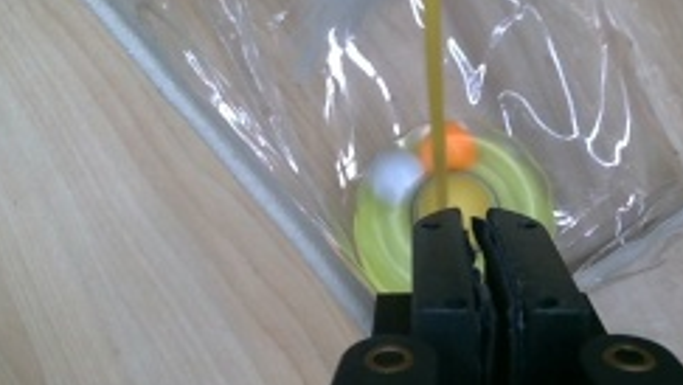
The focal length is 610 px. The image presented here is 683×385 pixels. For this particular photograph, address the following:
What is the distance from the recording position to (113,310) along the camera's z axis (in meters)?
0.30

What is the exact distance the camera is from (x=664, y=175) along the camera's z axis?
0.31 metres

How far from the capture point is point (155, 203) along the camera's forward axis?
1.003 feet

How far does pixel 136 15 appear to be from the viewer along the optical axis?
0.32 m

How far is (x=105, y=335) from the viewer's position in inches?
11.81

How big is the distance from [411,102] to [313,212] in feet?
0.24

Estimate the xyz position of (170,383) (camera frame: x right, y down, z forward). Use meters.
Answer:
(-0.080, 0.090, 0.298)

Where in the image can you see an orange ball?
(456, 144)

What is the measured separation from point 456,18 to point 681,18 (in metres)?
0.12

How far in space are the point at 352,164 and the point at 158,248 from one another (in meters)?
0.10

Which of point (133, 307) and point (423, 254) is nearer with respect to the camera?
point (423, 254)

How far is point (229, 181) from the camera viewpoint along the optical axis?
307mm

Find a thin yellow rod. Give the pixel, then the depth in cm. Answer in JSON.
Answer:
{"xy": [434, 35], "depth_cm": 31.0}

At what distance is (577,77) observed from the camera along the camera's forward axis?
0.31 m

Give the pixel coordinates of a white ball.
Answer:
(394, 175)

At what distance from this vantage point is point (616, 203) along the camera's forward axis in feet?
1.00

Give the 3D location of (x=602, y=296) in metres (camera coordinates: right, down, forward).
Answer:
(0.136, 0.054, 0.301)

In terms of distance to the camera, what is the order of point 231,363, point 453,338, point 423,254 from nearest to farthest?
point 453,338 < point 423,254 < point 231,363

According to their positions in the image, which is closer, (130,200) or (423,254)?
(423,254)

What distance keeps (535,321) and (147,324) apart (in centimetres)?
25.6
